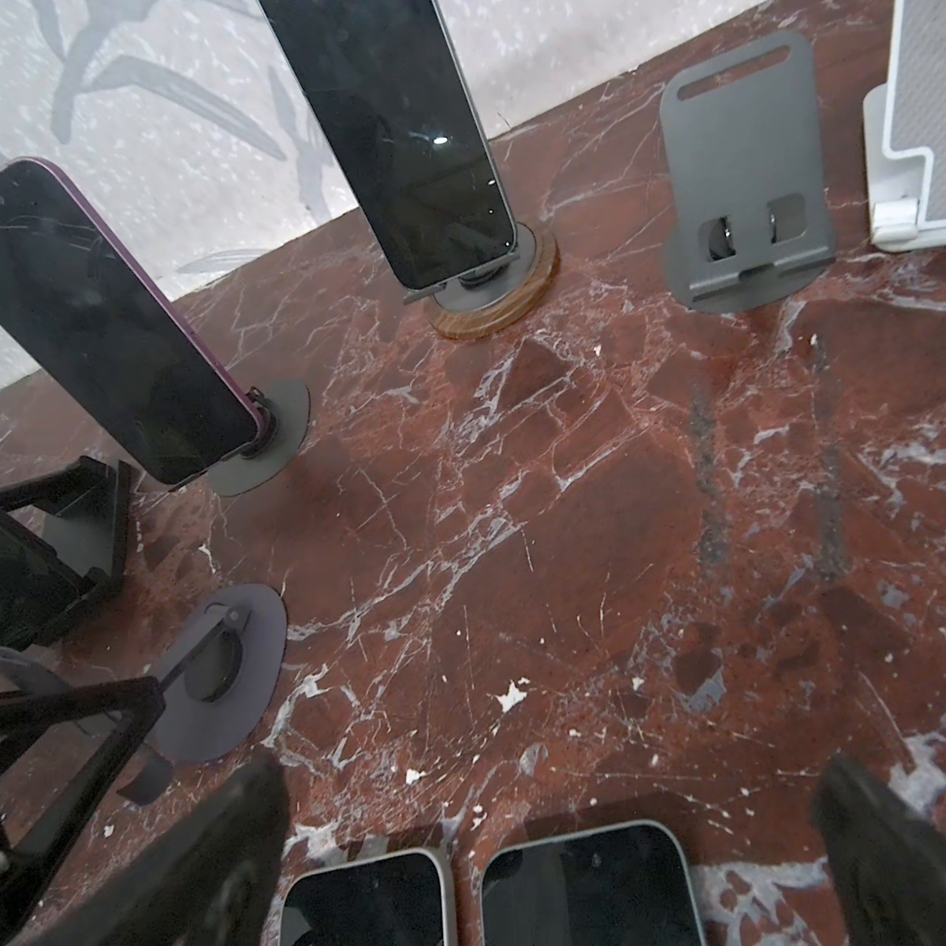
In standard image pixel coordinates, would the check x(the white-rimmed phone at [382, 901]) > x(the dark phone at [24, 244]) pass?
yes
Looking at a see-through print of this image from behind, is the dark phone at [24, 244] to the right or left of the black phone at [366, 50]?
right
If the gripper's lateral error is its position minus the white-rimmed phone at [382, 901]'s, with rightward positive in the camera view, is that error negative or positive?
positive
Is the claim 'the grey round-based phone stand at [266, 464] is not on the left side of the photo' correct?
no
